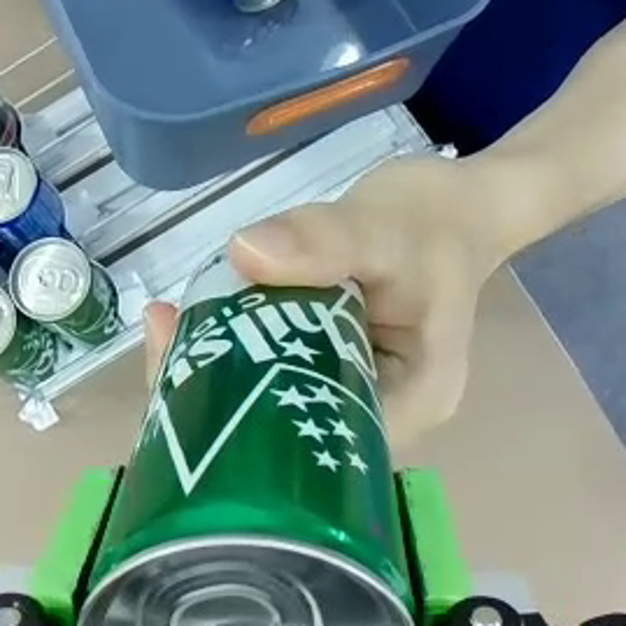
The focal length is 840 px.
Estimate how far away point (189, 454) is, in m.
0.119
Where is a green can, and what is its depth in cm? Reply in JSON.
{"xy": [266, 447], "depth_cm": 11.7}
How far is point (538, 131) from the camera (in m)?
0.345
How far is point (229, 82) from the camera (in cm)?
43.0
